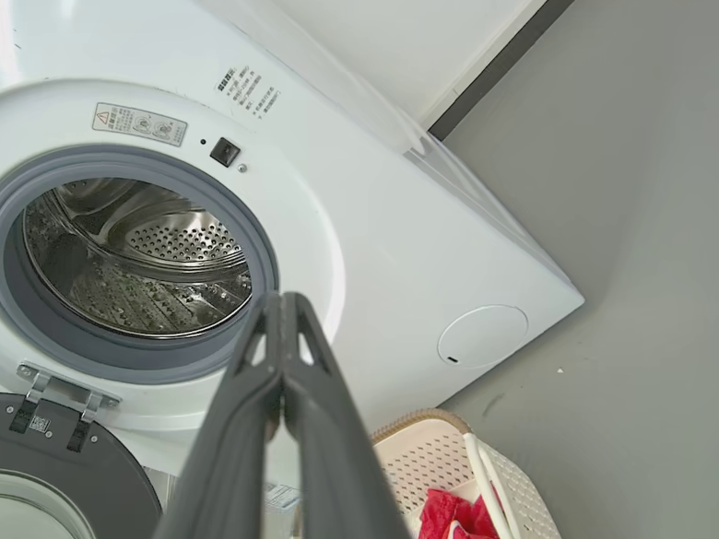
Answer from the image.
How far off is point x=359, y=98 from whoever took this picture? I need it in metres.
=> 0.567
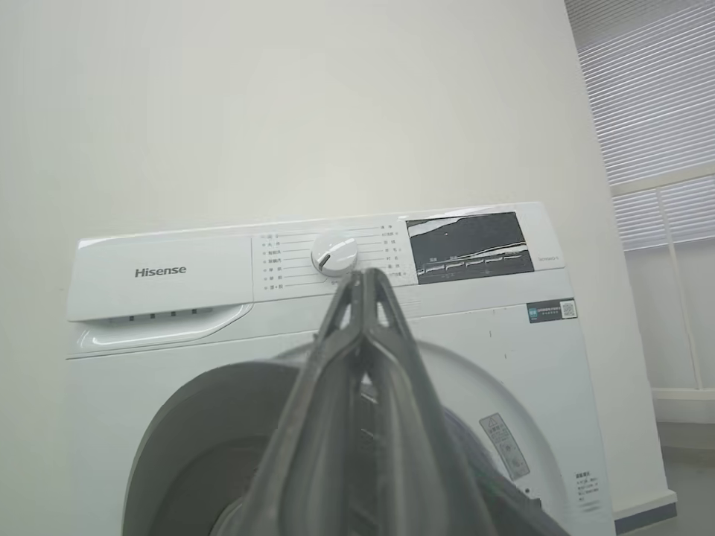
How far off is point x=640, y=289 from whoever took this picture? I need it in metres.
=> 1.571
